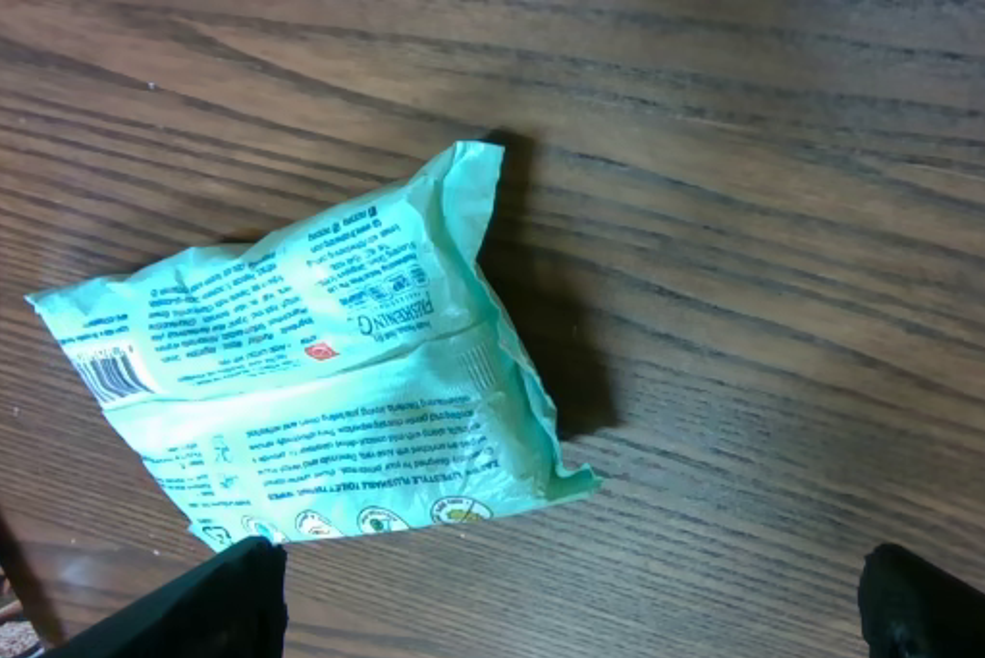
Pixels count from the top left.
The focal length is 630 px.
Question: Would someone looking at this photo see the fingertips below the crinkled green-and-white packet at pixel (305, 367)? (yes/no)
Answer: Yes.

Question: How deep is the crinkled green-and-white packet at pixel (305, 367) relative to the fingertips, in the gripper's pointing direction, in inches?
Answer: 1.7

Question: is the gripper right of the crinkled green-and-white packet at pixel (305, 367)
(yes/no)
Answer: Yes.

